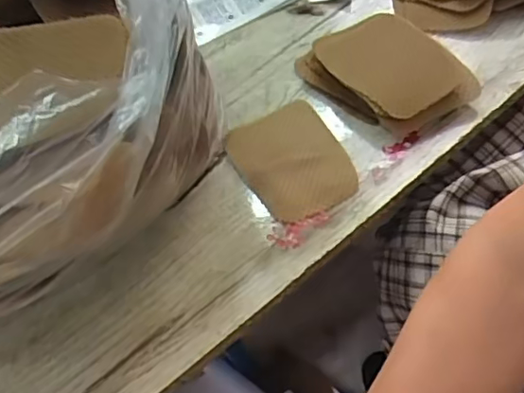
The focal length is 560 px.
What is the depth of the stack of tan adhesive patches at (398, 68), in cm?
53.5
